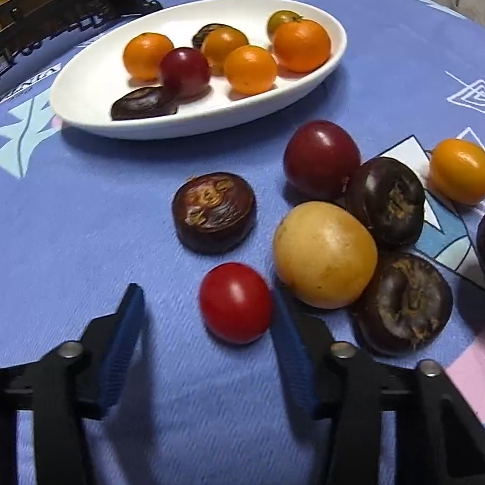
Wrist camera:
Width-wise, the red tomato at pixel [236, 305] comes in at 2.6 centimeters.
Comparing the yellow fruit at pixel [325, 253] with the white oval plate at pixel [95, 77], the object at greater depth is the white oval plate.
